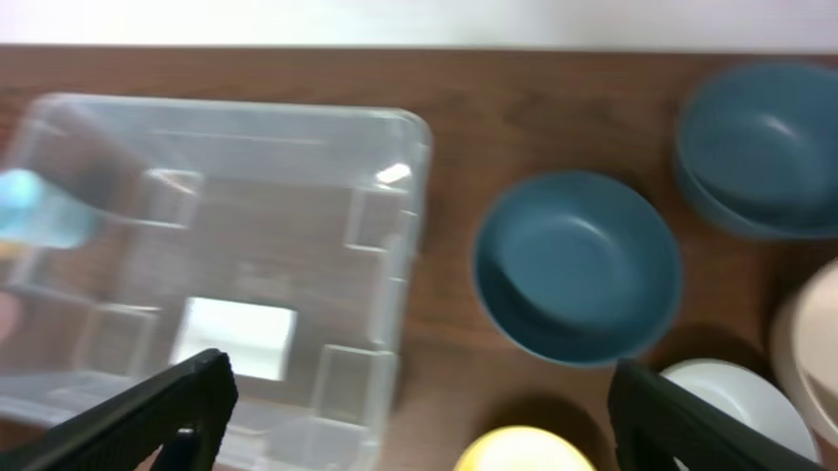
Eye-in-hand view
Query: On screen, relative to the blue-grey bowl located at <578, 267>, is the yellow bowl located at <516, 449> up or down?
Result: Down
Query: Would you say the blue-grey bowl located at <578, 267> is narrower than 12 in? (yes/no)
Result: Yes
